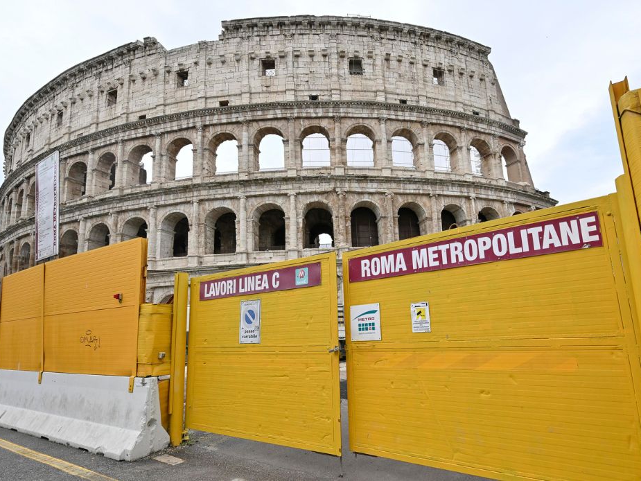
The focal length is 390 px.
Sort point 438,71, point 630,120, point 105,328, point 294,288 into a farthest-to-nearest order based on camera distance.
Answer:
point 438,71
point 105,328
point 294,288
point 630,120

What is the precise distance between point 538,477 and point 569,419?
0.56m

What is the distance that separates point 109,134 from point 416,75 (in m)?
19.6

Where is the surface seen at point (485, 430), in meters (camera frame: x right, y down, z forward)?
(1.50, 1.72, 3.44)

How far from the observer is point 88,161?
2518cm

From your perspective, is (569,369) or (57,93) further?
(57,93)

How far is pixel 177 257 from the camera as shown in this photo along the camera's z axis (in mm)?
21385

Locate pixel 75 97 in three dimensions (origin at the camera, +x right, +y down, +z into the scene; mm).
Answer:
(-16901, -9918, 27419)

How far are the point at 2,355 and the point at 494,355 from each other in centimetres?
1001

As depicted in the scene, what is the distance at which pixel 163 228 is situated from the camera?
73.0 feet

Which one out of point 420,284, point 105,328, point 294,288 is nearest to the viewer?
point 420,284

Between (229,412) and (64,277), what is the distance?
14.4 ft

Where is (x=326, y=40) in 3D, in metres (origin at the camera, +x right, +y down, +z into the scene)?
(0.38, -12.37, 23.86)

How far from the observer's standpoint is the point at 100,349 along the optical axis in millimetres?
6314

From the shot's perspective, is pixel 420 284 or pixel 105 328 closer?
pixel 420 284

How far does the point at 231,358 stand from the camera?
550 centimetres

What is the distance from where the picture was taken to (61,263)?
294 inches

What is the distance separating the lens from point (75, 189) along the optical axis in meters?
26.6

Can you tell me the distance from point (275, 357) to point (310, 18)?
2414 cm

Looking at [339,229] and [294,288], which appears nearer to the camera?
[294,288]

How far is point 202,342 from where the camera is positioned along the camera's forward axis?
5.98m

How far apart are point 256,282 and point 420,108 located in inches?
812

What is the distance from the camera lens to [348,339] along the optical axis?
4.71 m
